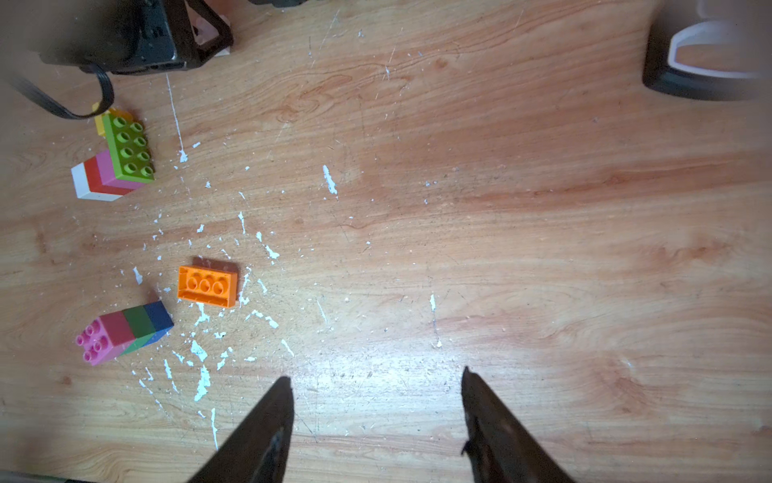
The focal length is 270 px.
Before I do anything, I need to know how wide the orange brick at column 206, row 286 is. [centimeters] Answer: 3.3 cm
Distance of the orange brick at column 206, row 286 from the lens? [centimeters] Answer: 28.0 cm
